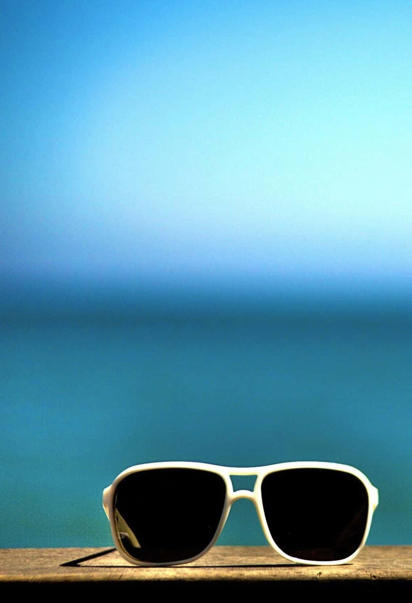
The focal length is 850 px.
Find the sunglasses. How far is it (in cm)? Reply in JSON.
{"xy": [209, 496], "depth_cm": 44.2}
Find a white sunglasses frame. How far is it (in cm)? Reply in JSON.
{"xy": [236, 497], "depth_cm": 44.5}
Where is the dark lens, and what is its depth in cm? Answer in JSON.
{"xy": [168, 513], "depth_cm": 44.0}
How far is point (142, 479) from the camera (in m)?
0.437
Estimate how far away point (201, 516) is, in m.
0.440
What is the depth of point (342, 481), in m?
0.437
